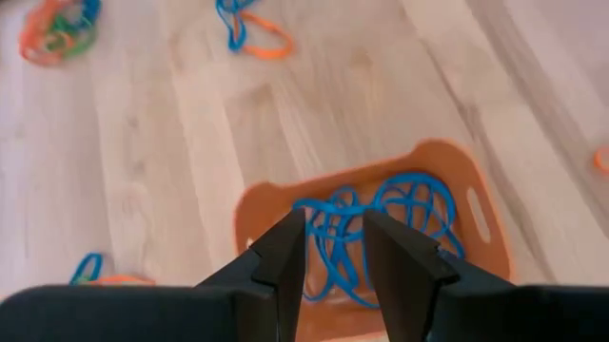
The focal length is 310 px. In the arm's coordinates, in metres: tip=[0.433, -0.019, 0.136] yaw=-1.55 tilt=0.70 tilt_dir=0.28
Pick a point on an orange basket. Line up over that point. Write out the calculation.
Orange basket: at (333, 319)
Where the gripper would land: (358, 254)
Gap right in the picture ≈ -0.017 m
Gap up in the picture ≈ -0.043 m
Picture right, in the arm's axes = (cos(yaw), sin(yaw)) = (cos(-1.55), sin(-1.55)) = (0.021, -1.000)
Picture up, in the arm's axes = (-sin(yaw), cos(yaw)) = (1.000, 0.021)
Move = gap right × picture right + gap up × picture up = -0.017 × (0.021, -1.000) + (-0.043) × (1.000, 0.021) = (-0.043, 0.016) m
Target = tip + move = (0.433, -0.019) + (-0.043, 0.016) = (0.390, -0.003) m
Length of the move = √((-0.043)² + 0.016²) = 0.046 m
Lined up already (within 0.02 m)? 0.046 ≥ 0.02, so no
